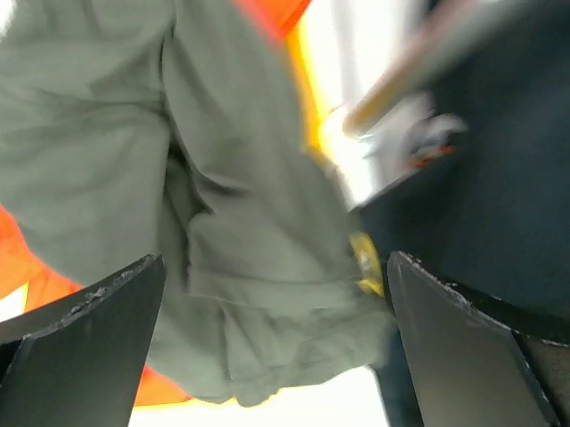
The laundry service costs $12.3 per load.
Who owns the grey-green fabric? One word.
Unknown
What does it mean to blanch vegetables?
Boil briefly, then chill in ice water
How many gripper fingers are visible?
Two fingers
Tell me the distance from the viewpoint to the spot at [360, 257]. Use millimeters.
approximately 341 mm
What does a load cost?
$12.3 per load
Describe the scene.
A crumpled grey-green piece of fabric lies over a white surface with bright orange areas. Two black gripper fingers reach in from the bottom corners, and a large dark, blurry shape fills much of the right side.
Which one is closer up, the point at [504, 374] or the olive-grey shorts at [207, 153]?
the point at [504, 374]
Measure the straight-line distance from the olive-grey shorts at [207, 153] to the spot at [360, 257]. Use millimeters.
approximately 160 mm
